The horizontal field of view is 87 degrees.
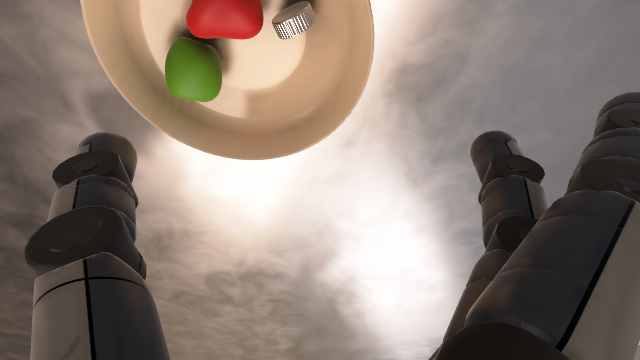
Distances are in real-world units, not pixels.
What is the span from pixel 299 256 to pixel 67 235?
476 mm

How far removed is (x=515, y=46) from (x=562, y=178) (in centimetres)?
21.0

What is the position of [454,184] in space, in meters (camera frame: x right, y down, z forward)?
(0.173, 0.006, 0.435)

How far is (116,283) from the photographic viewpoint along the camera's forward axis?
7.5 centimetres

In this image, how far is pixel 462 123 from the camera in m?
0.371

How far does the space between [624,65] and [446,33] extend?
0.182 m

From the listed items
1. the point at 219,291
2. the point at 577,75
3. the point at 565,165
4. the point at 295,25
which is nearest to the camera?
the point at 295,25

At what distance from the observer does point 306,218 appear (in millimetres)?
481

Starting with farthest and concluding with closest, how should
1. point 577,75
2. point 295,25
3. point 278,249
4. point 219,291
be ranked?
point 219,291 > point 278,249 > point 577,75 > point 295,25

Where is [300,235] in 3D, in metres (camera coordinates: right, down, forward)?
(-0.029, 0.083, 0.508)

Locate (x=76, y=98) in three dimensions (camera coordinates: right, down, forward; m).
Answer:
(-0.252, -0.084, 0.350)

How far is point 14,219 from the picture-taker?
1.582 ft

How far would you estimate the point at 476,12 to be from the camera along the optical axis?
0.293 metres

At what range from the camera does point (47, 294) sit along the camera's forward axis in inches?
2.82

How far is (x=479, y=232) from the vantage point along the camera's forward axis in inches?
19.83

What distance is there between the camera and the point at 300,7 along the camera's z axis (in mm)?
265

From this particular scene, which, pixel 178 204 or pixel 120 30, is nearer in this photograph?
pixel 120 30

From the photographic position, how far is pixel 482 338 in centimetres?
4.3

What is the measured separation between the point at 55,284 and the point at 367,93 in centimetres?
31.3

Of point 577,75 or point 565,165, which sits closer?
point 577,75

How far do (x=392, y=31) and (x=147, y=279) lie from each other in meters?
0.561

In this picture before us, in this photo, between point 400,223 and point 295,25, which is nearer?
point 295,25

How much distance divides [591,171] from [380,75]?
28.3 centimetres
